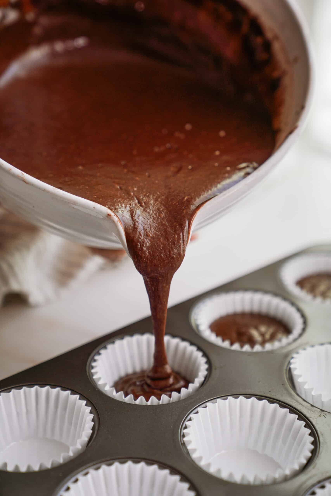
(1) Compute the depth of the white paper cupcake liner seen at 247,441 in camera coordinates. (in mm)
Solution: 456 mm
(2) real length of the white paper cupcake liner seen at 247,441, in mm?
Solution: 67 mm
